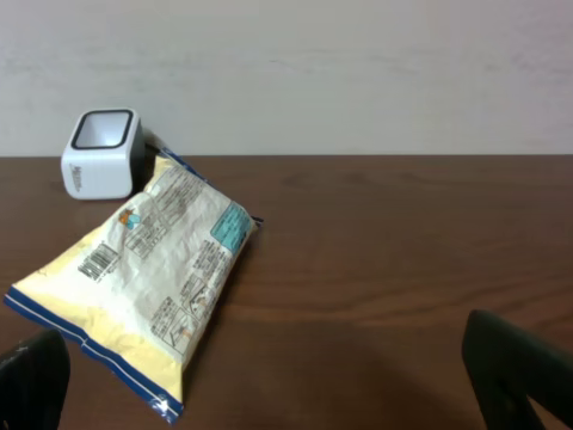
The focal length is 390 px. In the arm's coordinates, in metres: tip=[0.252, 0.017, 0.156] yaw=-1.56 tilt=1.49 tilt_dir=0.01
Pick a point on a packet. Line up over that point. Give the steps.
Packet: pixel (124, 293)
Spot straight below the gripper: below the picture
Error right in the picture: about -0.089 m
Error up in the picture: about 0.132 m
Picture right, in the arm's axes = (cos(yaw), sin(yaw)) = (cos(-1.56), sin(-1.56)) = (0.011, -1.000)
Picture up, in the arm's axes = (-sin(yaw), cos(yaw)) = (1.000, 0.011)
Move = error right * picture right + error up * picture up = -0.089 * (0.011, -1.000) + 0.132 * (1.000, 0.011) = (0.131, 0.090) m
New position = tip + move = (0.252, 0.017) + (0.131, 0.090) = (0.383, 0.107) m
Distance to move = sqrt(0.131^2 + 0.090^2) = 0.159 m
Lined up before the move (within 0.02 m)? 0.159 >= 0.02, so no
